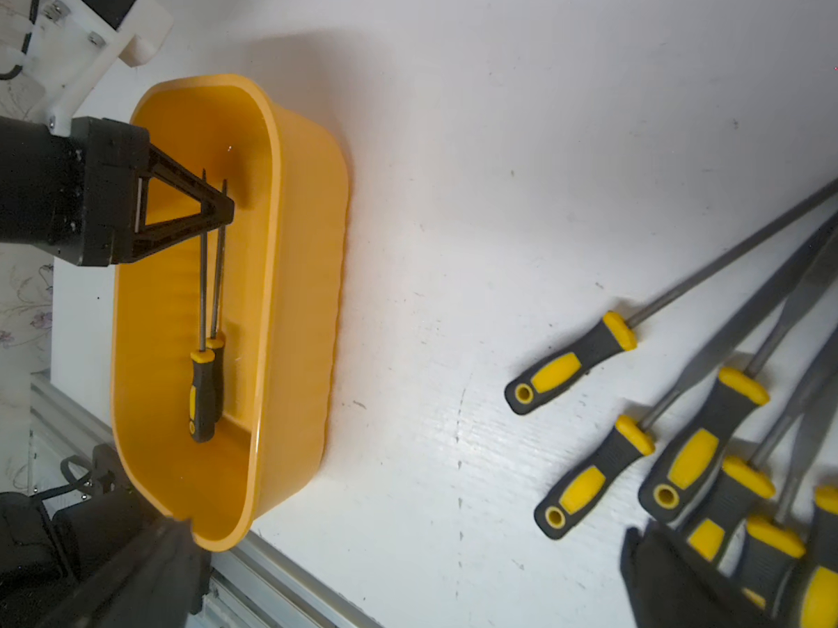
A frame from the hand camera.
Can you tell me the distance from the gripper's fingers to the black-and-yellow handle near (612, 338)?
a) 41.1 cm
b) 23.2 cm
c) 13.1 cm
c) 13.1 cm
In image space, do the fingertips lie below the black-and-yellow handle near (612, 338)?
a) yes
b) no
a) yes
